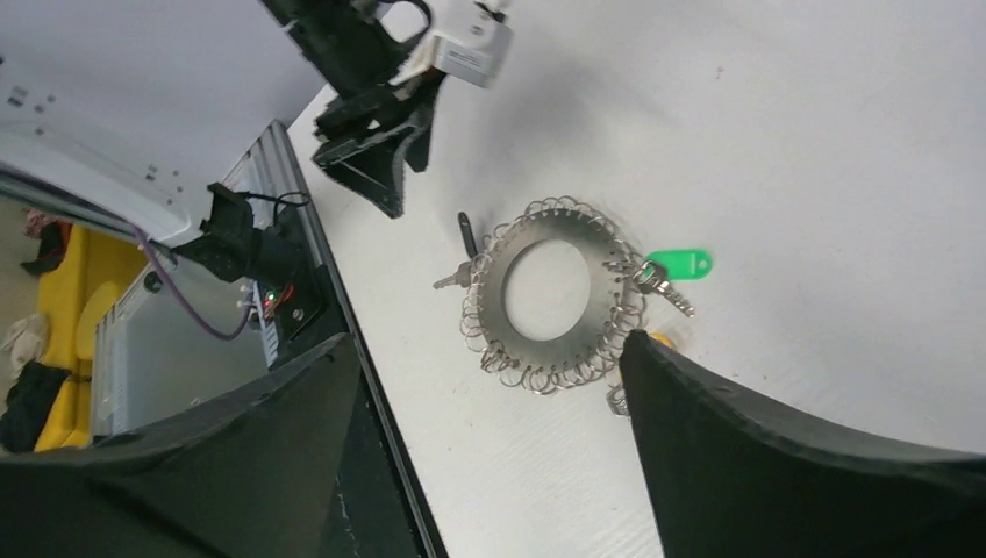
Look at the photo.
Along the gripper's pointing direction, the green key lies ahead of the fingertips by 160 mm.
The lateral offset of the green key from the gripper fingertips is 140 mm to the right.
